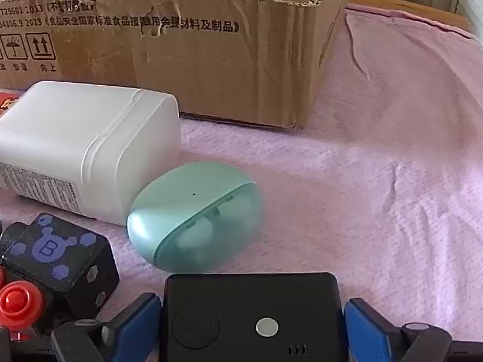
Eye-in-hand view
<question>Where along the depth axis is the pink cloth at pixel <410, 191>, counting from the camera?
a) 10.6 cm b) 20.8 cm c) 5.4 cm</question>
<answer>b) 20.8 cm</answer>
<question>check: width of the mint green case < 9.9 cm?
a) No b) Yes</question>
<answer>b) Yes</answer>
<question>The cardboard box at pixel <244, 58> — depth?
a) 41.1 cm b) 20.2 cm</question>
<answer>b) 20.2 cm</answer>
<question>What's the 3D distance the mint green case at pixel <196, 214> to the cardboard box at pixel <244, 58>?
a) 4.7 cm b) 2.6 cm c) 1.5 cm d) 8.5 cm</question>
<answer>d) 8.5 cm</answer>
